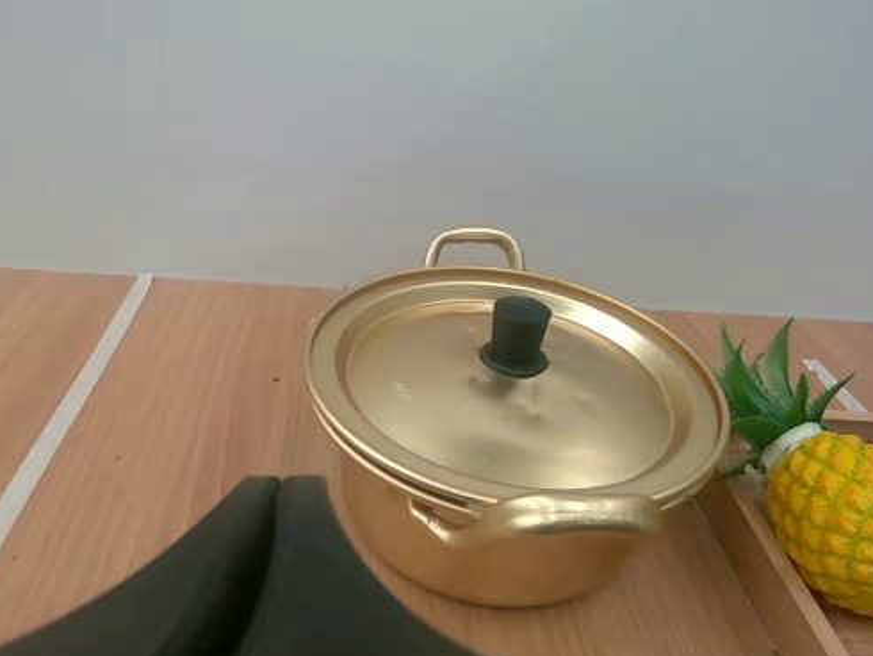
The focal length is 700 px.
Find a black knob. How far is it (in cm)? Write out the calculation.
Position in the image: (515, 334)
Opposite edges: (512, 376), (518, 296)
Apparent size = √((518 - 512)² + (376 - 296)²) = 80 px
Real size ≈ 3.3 cm
Depth = focal length × real size / apparent size = 700 × 3.3 / 80 = 28.9 cm
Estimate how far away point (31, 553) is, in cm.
28.0
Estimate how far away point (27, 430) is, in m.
0.34
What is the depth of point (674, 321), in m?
0.49
